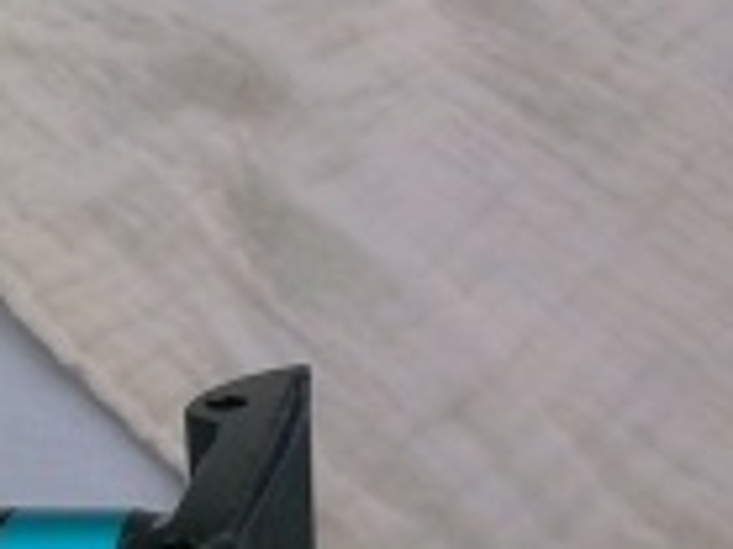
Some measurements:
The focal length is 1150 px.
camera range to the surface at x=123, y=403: 178 mm
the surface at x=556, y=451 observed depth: 173 mm
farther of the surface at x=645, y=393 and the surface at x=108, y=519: the surface at x=645, y=393
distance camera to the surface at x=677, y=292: 199 mm
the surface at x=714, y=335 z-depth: 191 mm
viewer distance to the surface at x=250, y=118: 229 mm
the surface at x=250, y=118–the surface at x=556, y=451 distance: 94 mm
